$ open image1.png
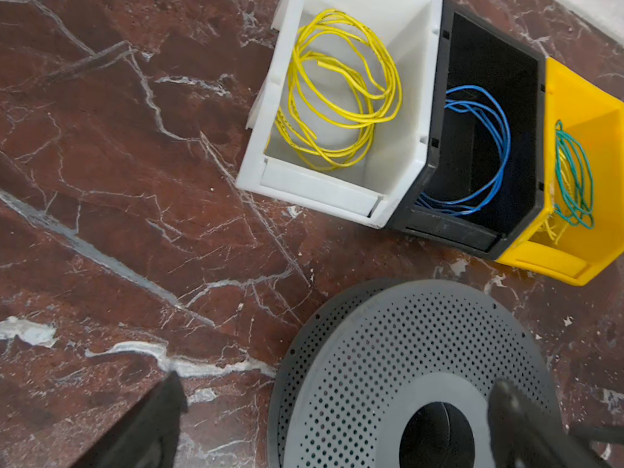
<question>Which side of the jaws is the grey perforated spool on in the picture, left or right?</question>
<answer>Right.</answer>
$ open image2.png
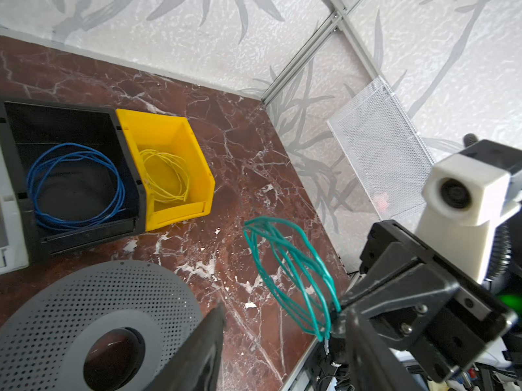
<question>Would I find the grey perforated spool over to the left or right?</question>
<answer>Left.</answer>
